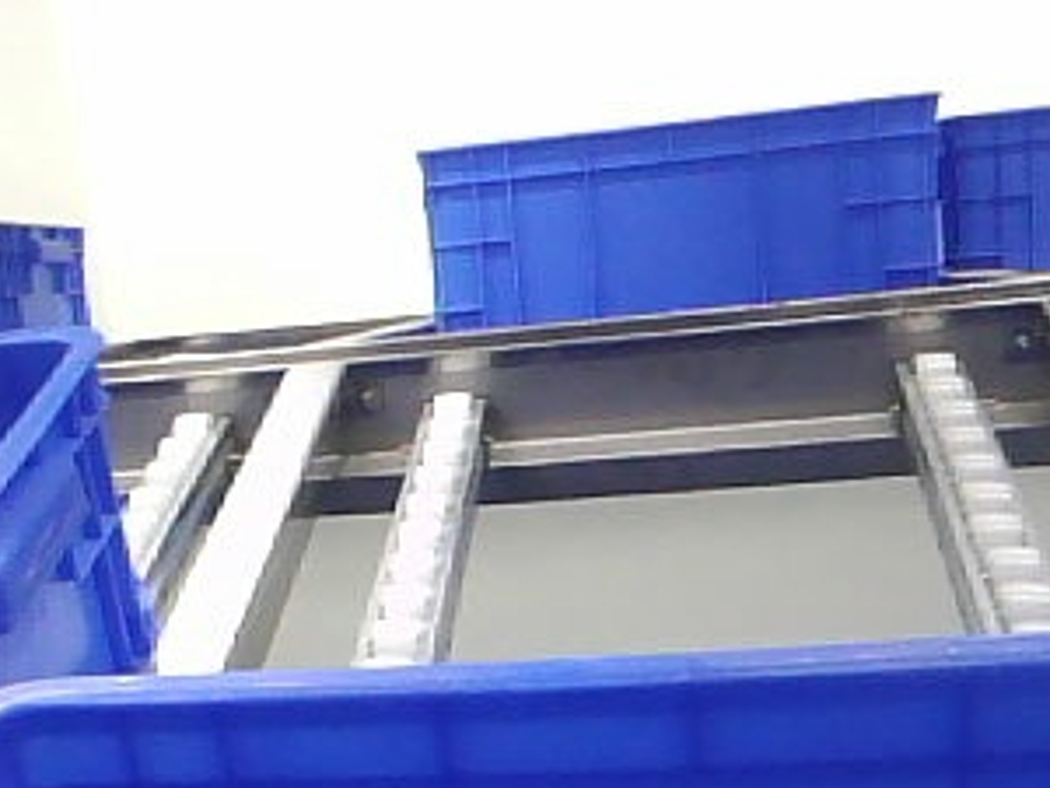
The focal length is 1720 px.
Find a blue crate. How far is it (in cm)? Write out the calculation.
Pixel: (810, 197)
Edge pixels: (433, 244), (934, 188)
Size in pixels = sqrt((934 - 433)^2 + (244 - 188)^2) = 504 px
Physical size: about 42.6 cm
Distance from the camera = focal length * physical size / size in pixels = 1720 * 42.6 / 504 = 145.4 cm
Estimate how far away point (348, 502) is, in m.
1.133
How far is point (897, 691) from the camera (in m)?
0.457
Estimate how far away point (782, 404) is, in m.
1.138
